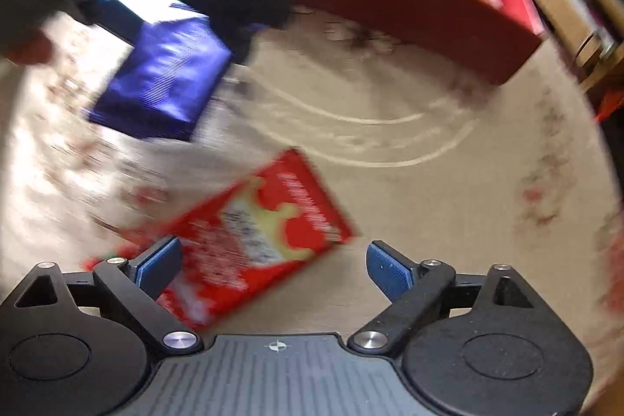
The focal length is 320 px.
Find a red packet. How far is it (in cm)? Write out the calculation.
Position in the image: (243, 240)
Opposite edges: (213, 197), (268, 286)
Apparent size = sqrt((268 - 213)^2 + (286 - 197)^2) = 105 px
Real size ≈ 5.0 cm
Distance = focal length * real size / apparent size = 320 * 5.0 / 105 = 15.2 cm
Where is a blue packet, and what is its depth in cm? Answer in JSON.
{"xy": [164, 85], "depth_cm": 14.8}
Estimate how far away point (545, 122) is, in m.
0.223
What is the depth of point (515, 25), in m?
0.185
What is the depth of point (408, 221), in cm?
17.1
